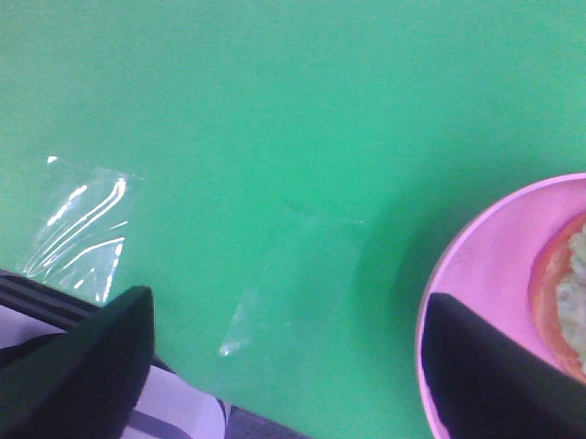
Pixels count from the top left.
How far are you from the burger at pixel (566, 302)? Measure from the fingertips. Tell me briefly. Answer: 7.0 inches, roughly.
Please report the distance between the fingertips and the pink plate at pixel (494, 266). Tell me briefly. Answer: 7.9 inches, roughly.
